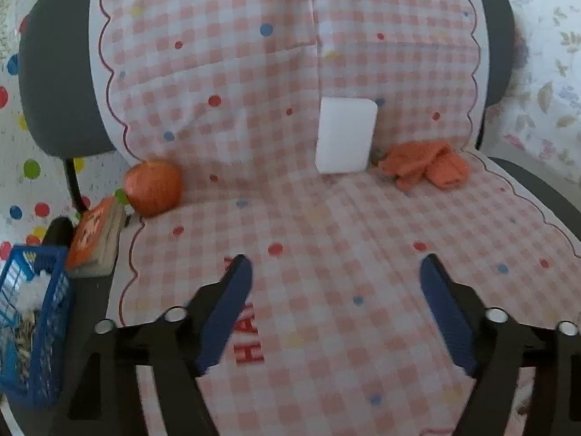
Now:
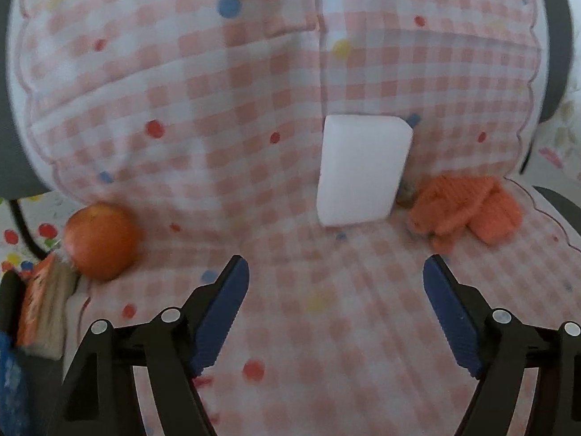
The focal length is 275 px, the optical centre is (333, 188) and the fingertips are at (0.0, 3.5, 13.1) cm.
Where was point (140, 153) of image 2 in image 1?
[200, 118]
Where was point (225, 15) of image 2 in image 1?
[264, 34]
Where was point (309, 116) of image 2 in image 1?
[310, 98]
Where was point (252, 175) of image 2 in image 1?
[273, 136]
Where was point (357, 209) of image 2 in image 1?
[343, 161]
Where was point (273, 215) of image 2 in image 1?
[285, 168]
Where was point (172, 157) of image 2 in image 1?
[222, 121]
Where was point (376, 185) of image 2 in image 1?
[356, 148]
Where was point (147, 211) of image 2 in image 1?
[194, 164]
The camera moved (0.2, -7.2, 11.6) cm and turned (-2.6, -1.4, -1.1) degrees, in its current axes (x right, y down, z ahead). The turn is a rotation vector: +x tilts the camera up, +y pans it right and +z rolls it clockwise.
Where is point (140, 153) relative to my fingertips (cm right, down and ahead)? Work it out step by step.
In image 1: (200, 118)
Lens distortion: too large to triangulate
Depth by eye ≈ 17.3 cm
Right of the camera ≈ -14.9 cm
Down from the camera ≈ -2.7 cm
Offset = (right, down, depth) - fingertips = (-14.9, -2.7, 17.3) - (0.0, 3.5, 13.1) = (-14.9, -6.2, 4.2) cm
Between the fingers? no
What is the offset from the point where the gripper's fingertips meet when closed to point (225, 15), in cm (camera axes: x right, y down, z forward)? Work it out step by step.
In image 1: (264, 34)
Lens distortion: too large to triangulate
Depth by eye ≈ 13.8 cm
Right of the camera ≈ -6.8 cm
Down from the camera ≈ -10.9 cm
Offset = (right, down, depth) - fingertips = (-6.8, -10.9, 13.8) - (0.0, 3.5, 13.1) = (-6.8, -14.4, 0.7) cm
Between the fingers? no
